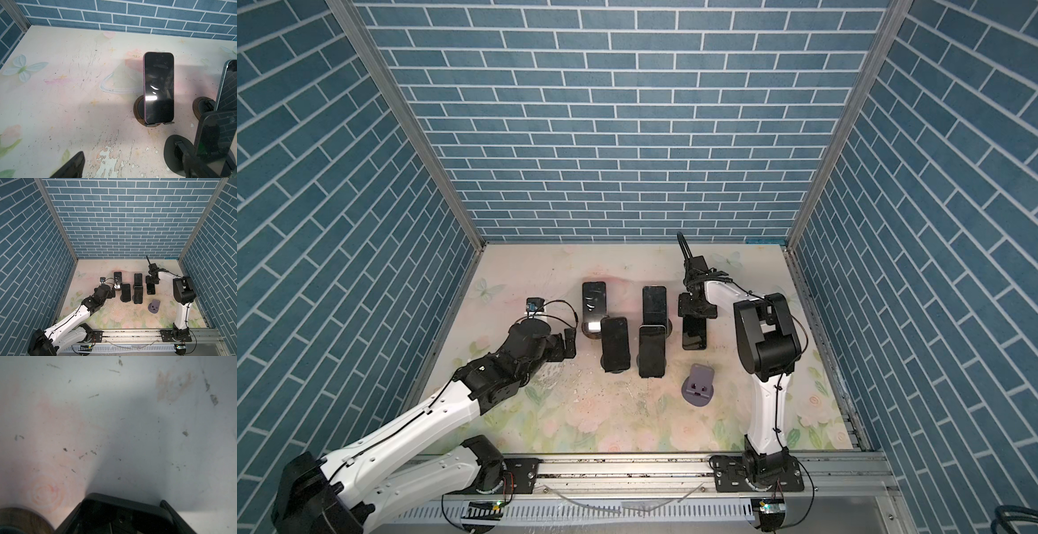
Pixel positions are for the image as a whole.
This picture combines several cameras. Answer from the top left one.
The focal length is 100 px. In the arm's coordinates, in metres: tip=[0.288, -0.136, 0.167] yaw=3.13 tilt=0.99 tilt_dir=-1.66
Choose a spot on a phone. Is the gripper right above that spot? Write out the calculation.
Phone: pixel (159, 87)
Spot straight below the gripper: (123, 157)
Error right in the image ≈ 0.070 m
Error up in the image ≈ 0.124 m
Image right, in the arm's axes = (cos(yaw), sin(yaw)) = (cos(3.13), sin(3.13)) = (-1.000, 0.012)
Image up, in the arm's axes = (-sin(yaw), cos(yaw)) = (-0.012, -1.000)
Move = error right × image right + error up × image up = 0.070 × (-1.000, 0.012) + 0.124 × (-0.012, -1.000) = (-0.071, -0.123) m
New position = tip + move = (0.288, -0.136) + (-0.071, -0.123) = (0.217, -0.259) m
Length of the move = √((-0.071)² + (-0.123)²) = 0.142 m
Lined up (within 0.02 m)? 0.142 ≥ 0.02, so no
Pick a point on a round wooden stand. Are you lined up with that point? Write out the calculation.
Round wooden stand: pixel (138, 106)
Spot straight below the gripper: (123, 157)
Error right in the image ≈ 0.039 m
Error up in the image ≈ 0.118 m
Image right, in the arm's axes = (cos(yaw), sin(yaw)) = (cos(3.13), sin(3.13)) = (-1.000, 0.012)
Image up, in the arm's axes = (-sin(yaw), cos(yaw)) = (-0.012, -1.000)
Move = error right × image right + error up × image up = 0.039 × (-1.000, 0.012) + 0.118 × (-0.012, -1.000) = (-0.040, -0.118) m
New position = tip + move = (0.288, -0.136) + (-0.040, -0.118) = (0.248, -0.254) m
Length of the move = √((-0.040)² + (-0.118)²) = 0.125 m
Lined up (within 0.02 m)? 0.125 ≥ 0.02, so no
